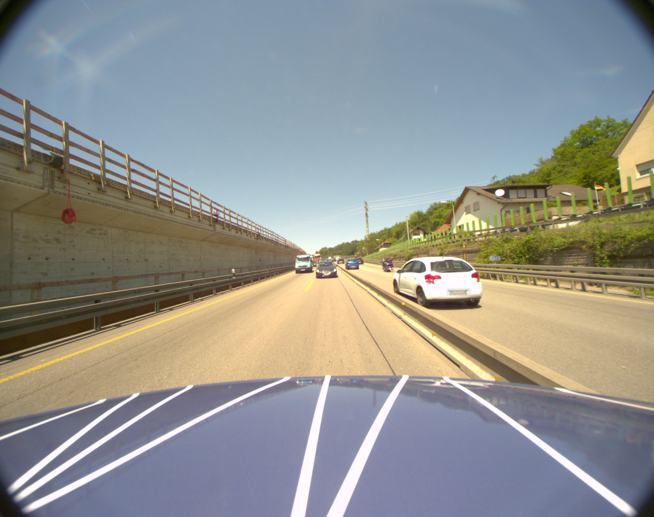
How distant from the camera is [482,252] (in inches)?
624

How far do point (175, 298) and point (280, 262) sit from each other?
37043 mm

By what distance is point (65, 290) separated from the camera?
6804 millimetres

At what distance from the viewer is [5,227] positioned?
264 inches

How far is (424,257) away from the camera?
25.5m

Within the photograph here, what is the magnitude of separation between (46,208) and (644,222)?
2176 cm

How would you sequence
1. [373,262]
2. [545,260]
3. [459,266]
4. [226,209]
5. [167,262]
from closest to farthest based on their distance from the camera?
[459,266]
[545,260]
[167,262]
[226,209]
[373,262]

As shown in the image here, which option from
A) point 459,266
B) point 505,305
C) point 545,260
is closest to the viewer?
point 505,305

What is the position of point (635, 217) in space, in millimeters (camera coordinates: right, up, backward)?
(13257, 1852, -9904)

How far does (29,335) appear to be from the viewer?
14.1ft

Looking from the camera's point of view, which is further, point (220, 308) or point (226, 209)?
point (226, 209)

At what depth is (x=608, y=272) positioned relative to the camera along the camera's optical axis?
7945 mm

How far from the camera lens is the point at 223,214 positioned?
18342 millimetres

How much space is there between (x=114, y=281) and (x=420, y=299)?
10695 millimetres

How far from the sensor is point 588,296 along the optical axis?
27.8ft

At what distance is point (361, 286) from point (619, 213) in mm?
12280

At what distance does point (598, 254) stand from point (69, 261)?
2018 centimetres

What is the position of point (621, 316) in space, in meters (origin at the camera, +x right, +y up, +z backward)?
(7.35, -1.39, -5.76)

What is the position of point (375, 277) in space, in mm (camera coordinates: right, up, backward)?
(4000, -1391, -19342)

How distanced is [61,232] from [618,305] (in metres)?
18.4

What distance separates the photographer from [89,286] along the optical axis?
7.49 metres

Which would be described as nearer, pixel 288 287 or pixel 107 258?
pixel 107 258

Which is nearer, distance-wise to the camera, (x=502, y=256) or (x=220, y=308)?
(x=220, y=308)
